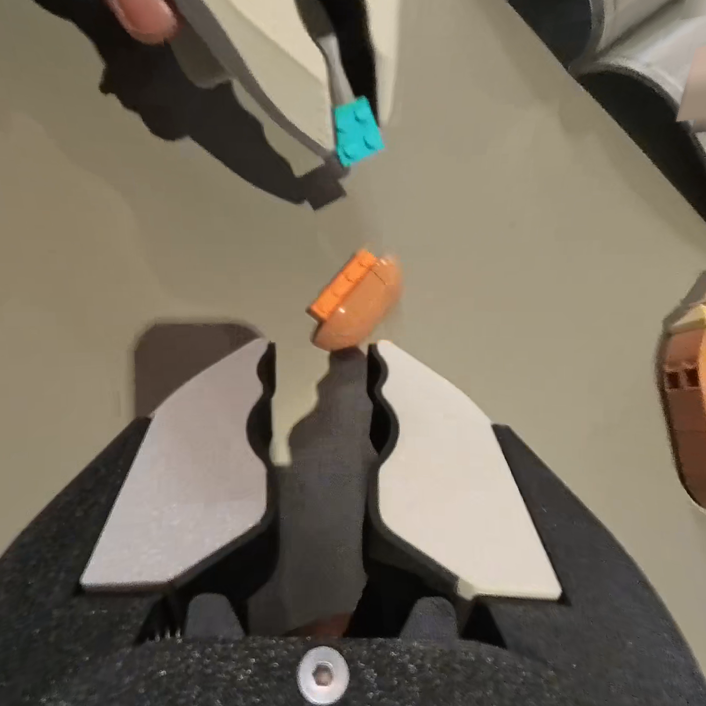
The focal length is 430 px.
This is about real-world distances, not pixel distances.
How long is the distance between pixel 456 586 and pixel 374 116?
0.450ft

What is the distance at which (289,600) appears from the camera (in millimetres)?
148

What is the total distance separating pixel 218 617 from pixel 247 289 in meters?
0.132

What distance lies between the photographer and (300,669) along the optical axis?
0.159 ft

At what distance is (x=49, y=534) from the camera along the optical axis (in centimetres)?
6.4

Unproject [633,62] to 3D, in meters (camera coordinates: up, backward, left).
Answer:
(0.122, -0.198, -0.118)

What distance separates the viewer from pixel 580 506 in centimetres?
7.8

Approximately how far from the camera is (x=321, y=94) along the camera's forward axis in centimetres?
12.5

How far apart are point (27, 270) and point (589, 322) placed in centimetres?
22.5

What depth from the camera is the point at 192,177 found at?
0.176 meters

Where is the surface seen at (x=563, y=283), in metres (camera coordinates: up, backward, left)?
(0.028, -0.193, -0.089)

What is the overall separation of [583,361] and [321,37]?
160mm

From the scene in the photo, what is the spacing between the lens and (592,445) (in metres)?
0.179

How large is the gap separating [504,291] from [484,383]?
4.1cm

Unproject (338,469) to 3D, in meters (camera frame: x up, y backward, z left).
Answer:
(-0.045, -0.160, 0.006)

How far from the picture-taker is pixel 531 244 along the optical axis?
194 mm

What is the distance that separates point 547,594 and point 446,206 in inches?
6.36

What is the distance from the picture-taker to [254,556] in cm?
6.9
